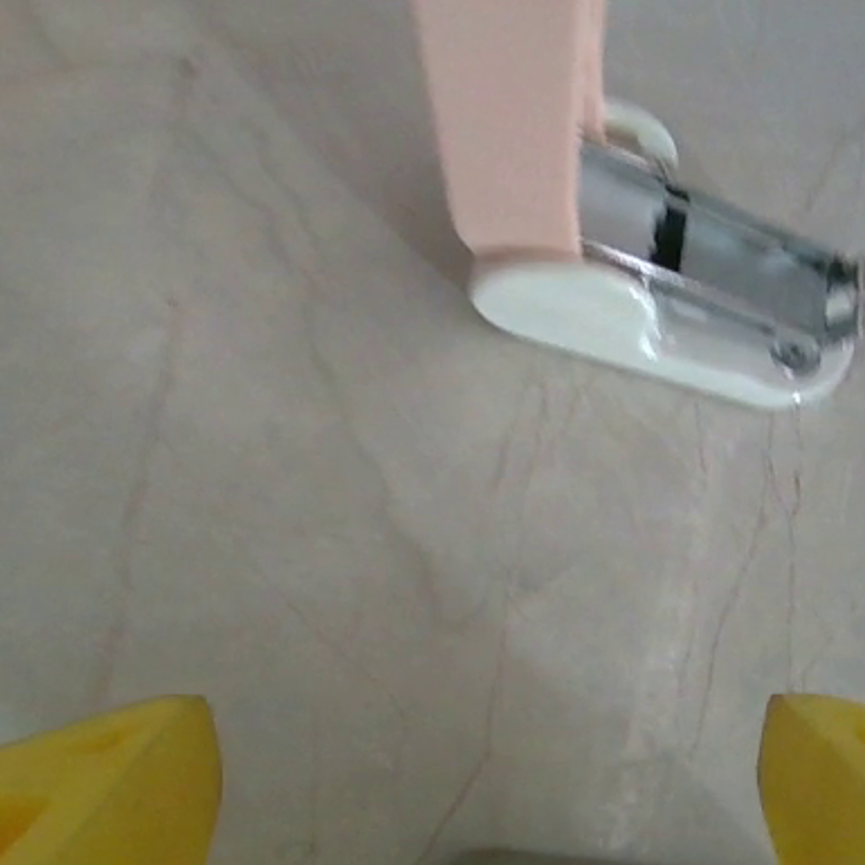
Query: From the wrist camera view, is the pink stapler at pixel (607, 261) on the gripper's left side?
Result: No.
Query: 30 mm forward along the gripper axis — would that still leave it short of the pink stapler at pixel (607, 261)?
Result: Yes.
Query: Gripper-frame vertical error to the pink stapler at pixel (607, 261)?
Result: 39 mm up.
